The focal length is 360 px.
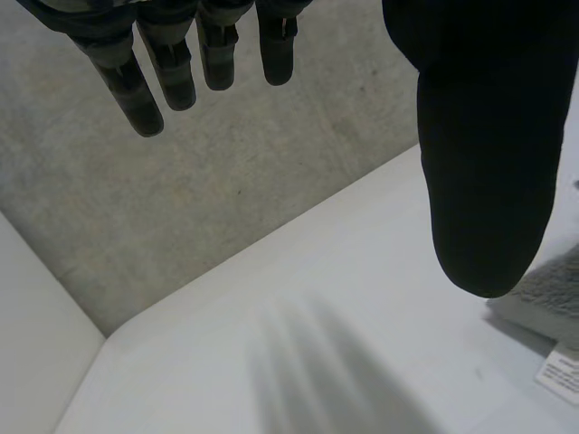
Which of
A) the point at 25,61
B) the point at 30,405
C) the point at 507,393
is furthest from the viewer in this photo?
the point at 25,61

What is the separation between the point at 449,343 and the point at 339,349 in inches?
3.40

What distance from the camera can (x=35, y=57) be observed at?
567mm

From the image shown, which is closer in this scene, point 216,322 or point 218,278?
point 216,322

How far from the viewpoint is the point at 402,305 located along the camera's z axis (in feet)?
0.968

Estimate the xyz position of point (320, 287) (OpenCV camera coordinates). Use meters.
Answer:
(0.034, 0.076, 0.395)

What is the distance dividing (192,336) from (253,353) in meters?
0.143

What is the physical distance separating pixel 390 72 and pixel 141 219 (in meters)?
0.553

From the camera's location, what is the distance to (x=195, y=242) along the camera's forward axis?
676 mm

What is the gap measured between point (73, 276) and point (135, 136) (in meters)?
0.278

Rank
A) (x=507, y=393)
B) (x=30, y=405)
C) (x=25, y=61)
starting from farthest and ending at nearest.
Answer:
(x=25, y=61), (x=30, y=405), (x=507, y=393)

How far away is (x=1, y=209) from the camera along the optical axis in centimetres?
60.1

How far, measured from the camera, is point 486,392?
0.631 feet

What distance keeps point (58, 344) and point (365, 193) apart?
53.7 centimetres

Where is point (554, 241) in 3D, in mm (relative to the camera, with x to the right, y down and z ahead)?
(200, 17, 266)

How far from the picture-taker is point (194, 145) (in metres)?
0.643

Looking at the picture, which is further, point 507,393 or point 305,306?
point 305,306

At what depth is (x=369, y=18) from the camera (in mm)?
667

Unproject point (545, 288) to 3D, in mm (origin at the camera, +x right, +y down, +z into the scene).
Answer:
(161, 43, 222)

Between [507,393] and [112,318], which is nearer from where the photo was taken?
[507,393]

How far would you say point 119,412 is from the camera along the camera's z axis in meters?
0.383

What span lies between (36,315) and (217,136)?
40.2cm

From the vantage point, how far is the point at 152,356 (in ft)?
1.537
